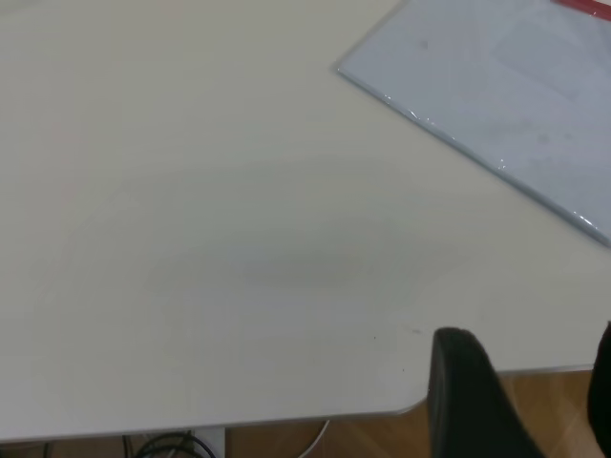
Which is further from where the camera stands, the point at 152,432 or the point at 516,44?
the point at 516,44

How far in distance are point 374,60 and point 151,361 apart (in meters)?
0.362

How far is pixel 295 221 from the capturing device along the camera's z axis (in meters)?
0.519

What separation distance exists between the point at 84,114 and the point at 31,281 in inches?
6.81

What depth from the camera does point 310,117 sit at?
0.568m

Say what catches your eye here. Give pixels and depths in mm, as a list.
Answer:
- bag (507, 85): 580 mm

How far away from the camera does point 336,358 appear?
0.467 m

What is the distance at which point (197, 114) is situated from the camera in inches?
22.49

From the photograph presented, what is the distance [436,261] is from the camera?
19.75 inches

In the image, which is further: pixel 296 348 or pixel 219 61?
pixel 219 61

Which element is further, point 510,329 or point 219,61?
point 219,61

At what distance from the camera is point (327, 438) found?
1.136 m

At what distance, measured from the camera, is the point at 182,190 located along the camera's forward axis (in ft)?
1.754

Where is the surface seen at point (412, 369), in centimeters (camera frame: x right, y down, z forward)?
(8.0, 10.6, 46.3)

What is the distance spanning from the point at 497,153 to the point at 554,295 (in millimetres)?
142

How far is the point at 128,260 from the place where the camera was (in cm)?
50.5

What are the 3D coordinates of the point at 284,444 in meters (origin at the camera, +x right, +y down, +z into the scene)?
(-0.052, 0.402, 1.132)

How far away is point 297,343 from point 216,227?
12.8cm
